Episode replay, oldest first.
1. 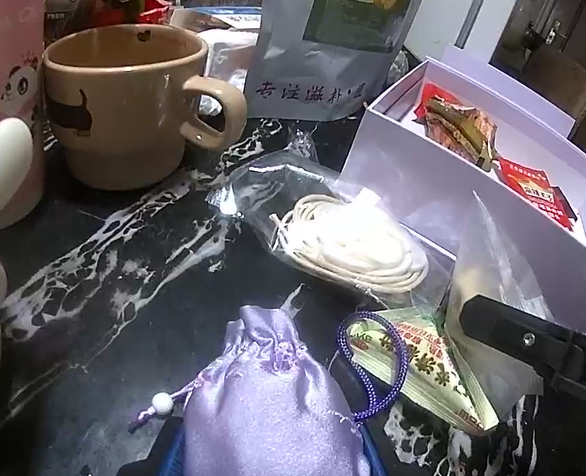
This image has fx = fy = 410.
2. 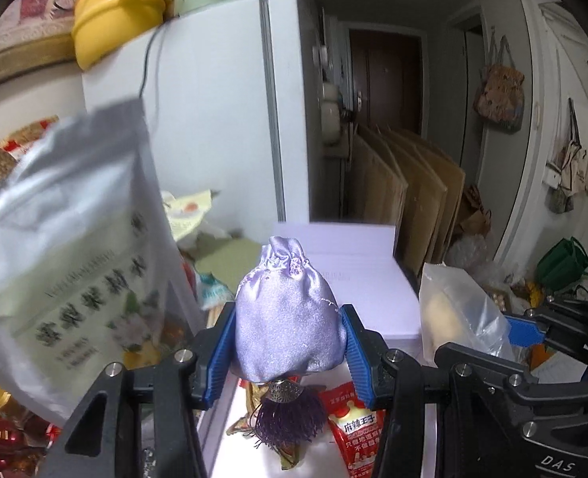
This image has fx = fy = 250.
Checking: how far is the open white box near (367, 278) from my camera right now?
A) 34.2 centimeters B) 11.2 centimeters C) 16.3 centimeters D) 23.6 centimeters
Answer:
A
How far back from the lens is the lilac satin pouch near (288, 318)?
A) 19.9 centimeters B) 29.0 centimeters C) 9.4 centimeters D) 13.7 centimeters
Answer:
C
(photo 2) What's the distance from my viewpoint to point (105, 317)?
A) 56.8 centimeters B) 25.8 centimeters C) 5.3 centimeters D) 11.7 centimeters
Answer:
D
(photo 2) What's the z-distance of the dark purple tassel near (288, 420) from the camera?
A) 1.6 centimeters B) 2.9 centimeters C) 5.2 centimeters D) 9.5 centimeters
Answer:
D
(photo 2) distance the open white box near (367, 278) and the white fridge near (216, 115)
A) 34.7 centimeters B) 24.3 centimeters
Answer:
A
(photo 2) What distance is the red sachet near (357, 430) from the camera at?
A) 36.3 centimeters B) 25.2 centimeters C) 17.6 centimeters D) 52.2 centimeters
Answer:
C
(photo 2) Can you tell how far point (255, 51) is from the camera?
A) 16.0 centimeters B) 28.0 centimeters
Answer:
B
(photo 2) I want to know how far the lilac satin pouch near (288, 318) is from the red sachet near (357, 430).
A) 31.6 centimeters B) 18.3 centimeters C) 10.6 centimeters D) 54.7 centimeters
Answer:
B
